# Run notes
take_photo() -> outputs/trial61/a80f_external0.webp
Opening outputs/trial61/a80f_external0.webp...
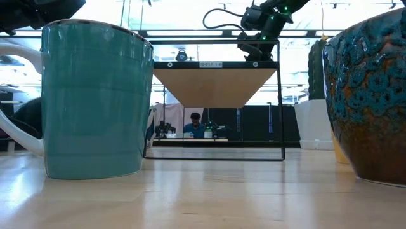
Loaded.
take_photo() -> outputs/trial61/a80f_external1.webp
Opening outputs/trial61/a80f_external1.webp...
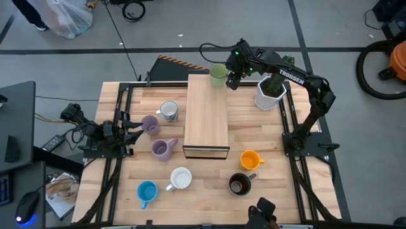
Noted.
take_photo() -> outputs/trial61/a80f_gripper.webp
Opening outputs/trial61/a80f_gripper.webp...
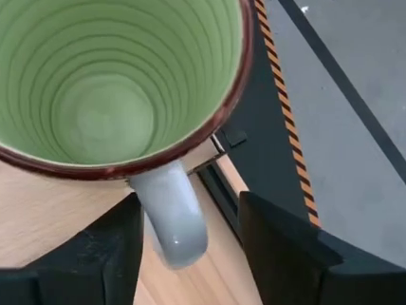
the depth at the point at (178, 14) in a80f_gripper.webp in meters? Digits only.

0.12

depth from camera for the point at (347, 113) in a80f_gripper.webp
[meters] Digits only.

1.40

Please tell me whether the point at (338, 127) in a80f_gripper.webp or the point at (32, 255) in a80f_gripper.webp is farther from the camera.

point at (338, 127) in a80f_gripper.webp

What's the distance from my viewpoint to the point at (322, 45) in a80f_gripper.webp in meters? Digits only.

1.44

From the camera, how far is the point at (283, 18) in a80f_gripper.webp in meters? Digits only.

1.42

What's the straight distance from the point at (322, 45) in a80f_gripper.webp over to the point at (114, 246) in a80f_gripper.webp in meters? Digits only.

1.57

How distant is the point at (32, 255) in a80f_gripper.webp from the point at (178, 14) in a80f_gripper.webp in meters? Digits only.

0.14

